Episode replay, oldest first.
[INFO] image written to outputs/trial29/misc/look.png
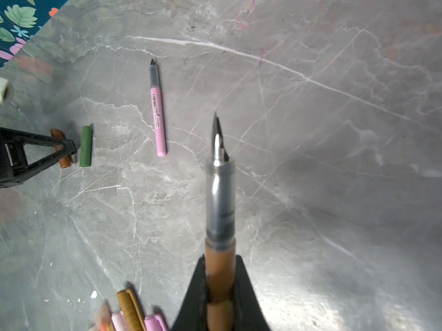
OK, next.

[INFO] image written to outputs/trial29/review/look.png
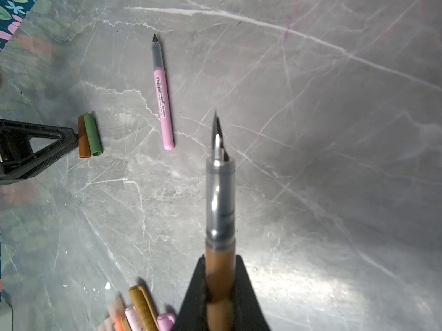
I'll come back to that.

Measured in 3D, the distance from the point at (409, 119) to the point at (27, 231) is 616 millimetres.
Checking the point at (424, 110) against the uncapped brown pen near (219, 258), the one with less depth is the uncapped brown pen near (219, 258).
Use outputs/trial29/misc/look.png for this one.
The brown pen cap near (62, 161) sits 283 millimetres from the camera.
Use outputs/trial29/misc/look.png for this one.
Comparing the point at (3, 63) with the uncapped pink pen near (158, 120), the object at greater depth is the point at (3, 63).
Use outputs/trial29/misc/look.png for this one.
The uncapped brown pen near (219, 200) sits 64 millimetres from the camera.
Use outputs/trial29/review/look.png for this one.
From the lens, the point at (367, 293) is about 120 millimetres away.
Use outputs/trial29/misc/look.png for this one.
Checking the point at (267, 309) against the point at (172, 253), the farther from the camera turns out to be the point at (172, 253).
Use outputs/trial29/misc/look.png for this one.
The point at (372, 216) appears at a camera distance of 132 millimetres.
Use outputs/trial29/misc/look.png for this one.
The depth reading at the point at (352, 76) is 144 millimetres.
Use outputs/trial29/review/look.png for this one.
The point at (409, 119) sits 110 millimetres from the camera.
